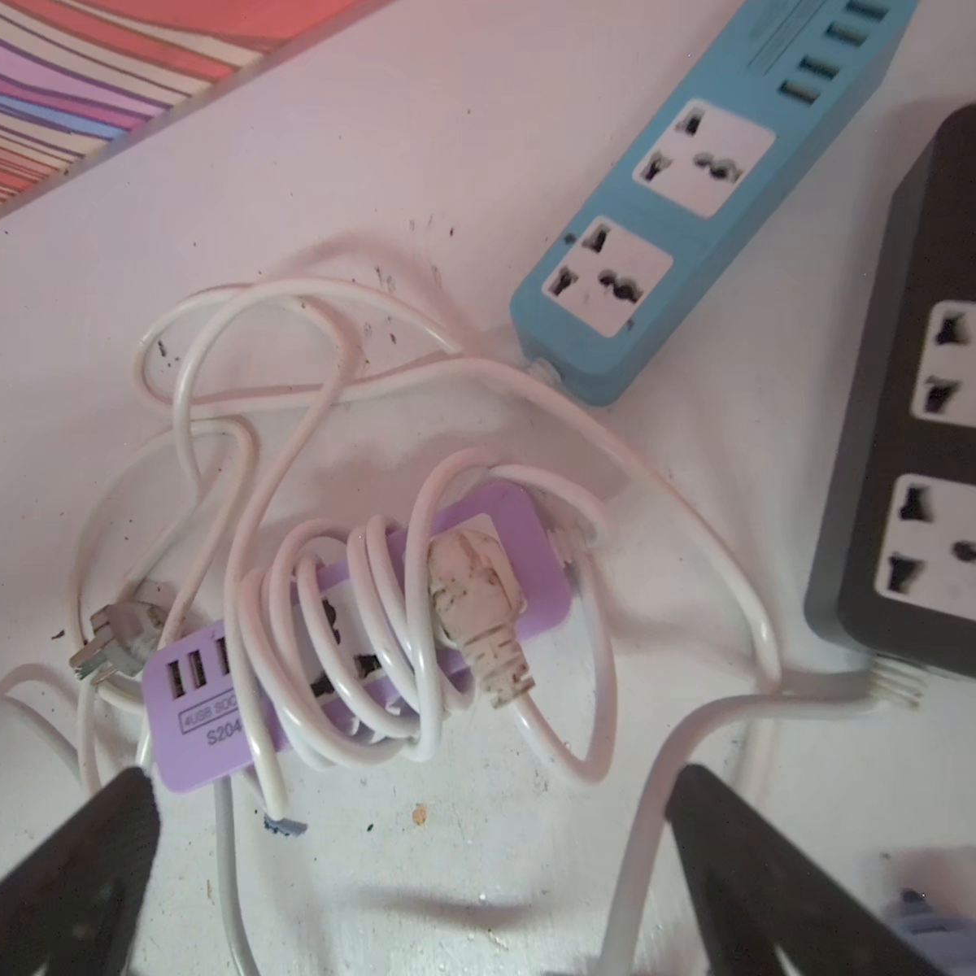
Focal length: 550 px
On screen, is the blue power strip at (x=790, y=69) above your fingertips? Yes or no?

yes

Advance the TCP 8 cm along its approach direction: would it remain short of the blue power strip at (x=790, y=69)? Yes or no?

yes

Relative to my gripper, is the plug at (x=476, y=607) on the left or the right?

right

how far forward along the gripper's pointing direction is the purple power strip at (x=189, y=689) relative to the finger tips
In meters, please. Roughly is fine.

0.09 m

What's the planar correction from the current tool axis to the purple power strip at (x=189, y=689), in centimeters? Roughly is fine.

left: 9 cm; down: 7 cm

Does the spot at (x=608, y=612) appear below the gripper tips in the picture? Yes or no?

no

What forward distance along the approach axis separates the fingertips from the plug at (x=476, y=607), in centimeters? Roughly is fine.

6 cm

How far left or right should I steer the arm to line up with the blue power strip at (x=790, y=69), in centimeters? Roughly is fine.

right: 14 cm

